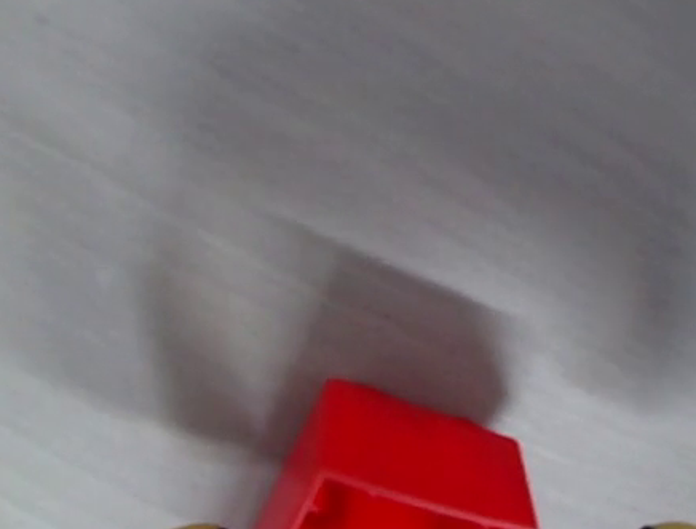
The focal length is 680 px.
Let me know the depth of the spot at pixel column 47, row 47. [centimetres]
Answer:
7.9 centimeters
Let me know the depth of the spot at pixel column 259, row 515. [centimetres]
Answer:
11.4 centimeters
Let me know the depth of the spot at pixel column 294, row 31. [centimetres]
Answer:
7.8 centimeters
